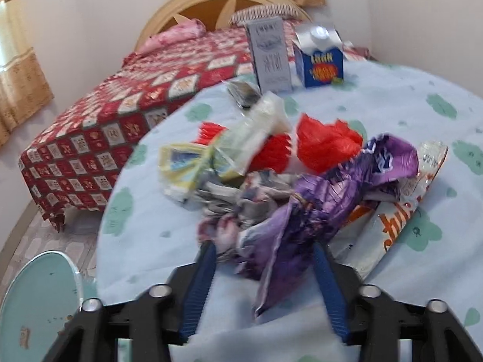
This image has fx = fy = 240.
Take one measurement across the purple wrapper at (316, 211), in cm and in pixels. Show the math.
True size: about 3.4 cm
Opposite edges: (294, 187), (336, 233)
Apparent size = sqrt((336 - 294)^2 + (233 - 187)^2) = 62 px
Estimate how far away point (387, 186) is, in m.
0.151
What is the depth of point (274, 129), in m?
0.190
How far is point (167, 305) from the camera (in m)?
0.070
